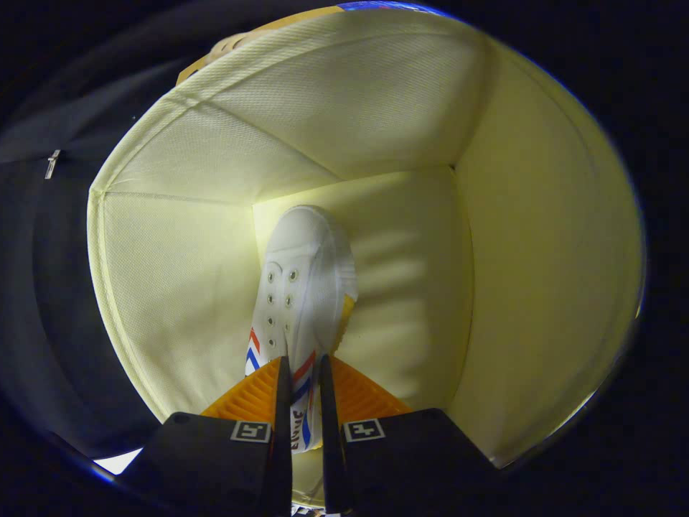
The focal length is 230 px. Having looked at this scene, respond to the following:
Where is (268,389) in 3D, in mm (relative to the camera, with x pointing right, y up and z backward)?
(-35, -74, -95)

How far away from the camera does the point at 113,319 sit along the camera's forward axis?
3.02 inches

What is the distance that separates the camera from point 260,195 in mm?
184

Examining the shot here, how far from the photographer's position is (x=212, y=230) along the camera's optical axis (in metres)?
0.161

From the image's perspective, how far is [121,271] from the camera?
0.281 feet

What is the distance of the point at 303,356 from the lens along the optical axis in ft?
0.409

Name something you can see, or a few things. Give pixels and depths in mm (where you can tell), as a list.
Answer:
- pale fabric storage box [179,286]: 128 mm
- white shoe [305,286]

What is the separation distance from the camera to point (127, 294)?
88 mm

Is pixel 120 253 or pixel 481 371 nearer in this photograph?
pixel 120 253

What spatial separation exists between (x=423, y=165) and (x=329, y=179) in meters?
0.078

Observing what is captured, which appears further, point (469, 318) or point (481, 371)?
point (469, 318)

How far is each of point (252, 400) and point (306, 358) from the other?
46mm

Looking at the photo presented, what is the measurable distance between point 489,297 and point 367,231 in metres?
0.116

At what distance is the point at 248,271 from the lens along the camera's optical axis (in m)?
0.200

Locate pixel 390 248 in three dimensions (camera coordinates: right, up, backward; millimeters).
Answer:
(38, 9, -193)

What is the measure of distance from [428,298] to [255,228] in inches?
6.79

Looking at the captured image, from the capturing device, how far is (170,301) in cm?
11.9

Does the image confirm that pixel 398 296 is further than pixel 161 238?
Yes
